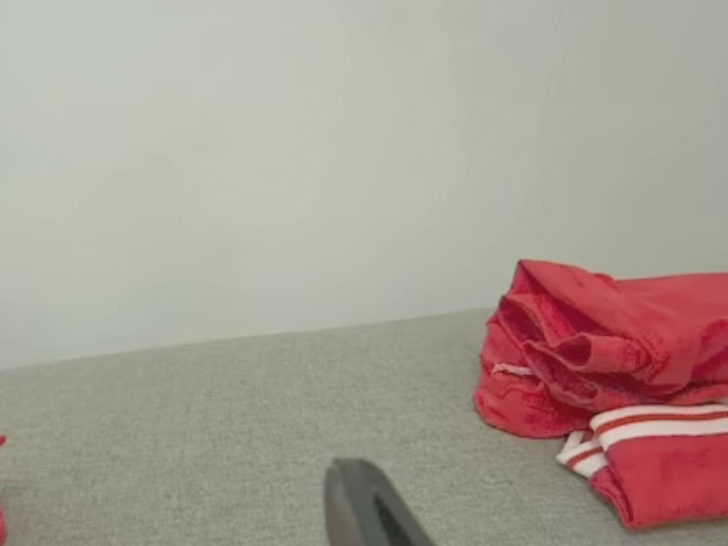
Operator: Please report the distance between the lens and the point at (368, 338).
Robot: approximately 463 millimetres
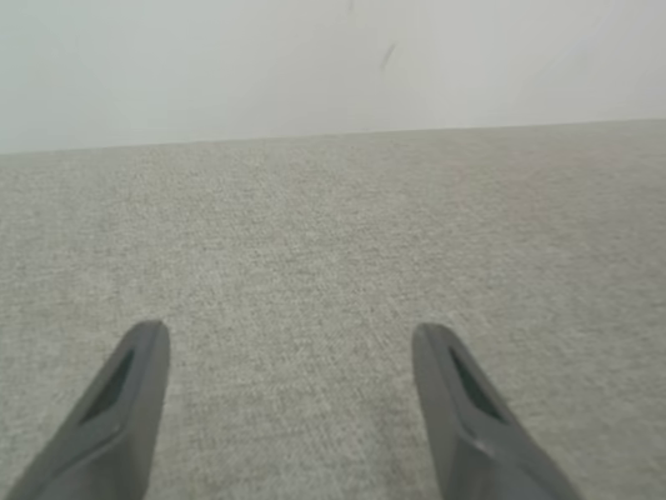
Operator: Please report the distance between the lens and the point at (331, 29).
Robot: approximately 470 millimetres
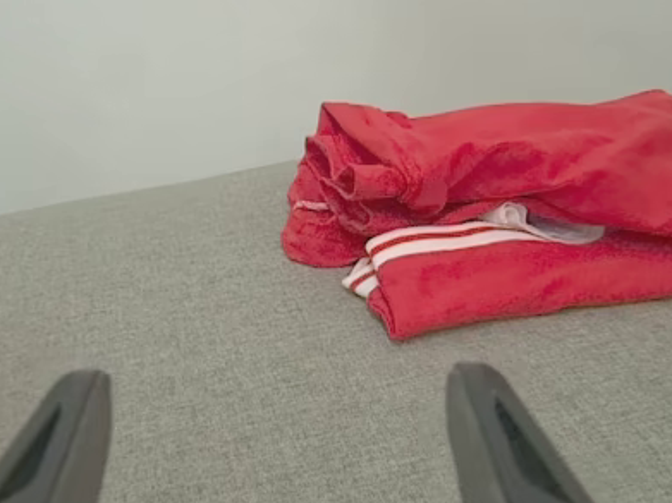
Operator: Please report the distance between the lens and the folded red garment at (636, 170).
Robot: approximately 333 millimetres
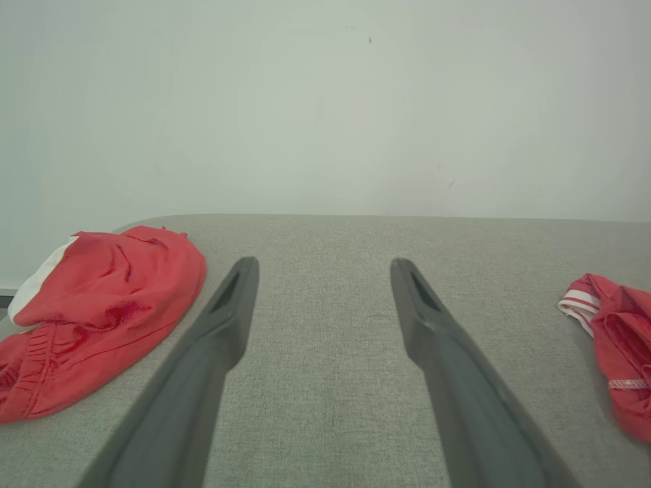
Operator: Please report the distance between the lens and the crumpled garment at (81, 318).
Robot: approximately 228 millimetres
